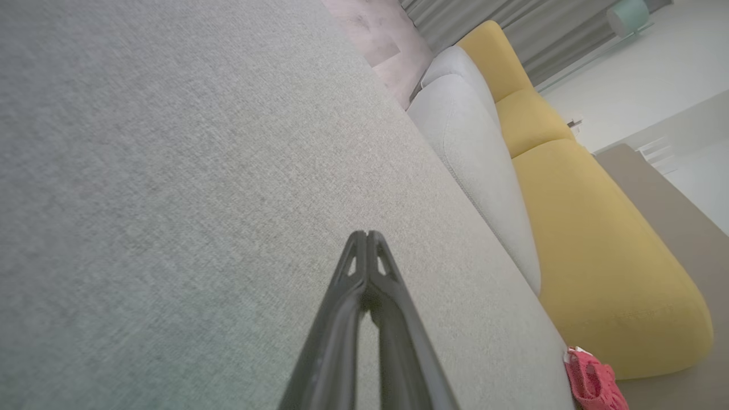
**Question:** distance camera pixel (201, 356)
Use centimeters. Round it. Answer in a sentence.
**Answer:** Measured from the camera, pixel (201, 356) is 12 centimeters away.

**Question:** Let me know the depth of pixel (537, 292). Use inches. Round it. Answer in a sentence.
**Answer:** Along the camera's viewing axis, pixel (537, 292) is 31 inches out.

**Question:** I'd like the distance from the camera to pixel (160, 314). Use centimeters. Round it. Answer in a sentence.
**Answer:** Measured from the camera, pixel (160, 314) is 11 centimeters away.

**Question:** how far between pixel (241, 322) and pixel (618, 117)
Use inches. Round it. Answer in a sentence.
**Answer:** The distance of pixel (241, 322) from pixel (618, 117) is about 95 inches.

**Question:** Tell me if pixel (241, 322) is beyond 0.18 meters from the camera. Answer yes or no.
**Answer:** no

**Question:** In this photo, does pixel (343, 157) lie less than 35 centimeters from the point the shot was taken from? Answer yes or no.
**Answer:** yes

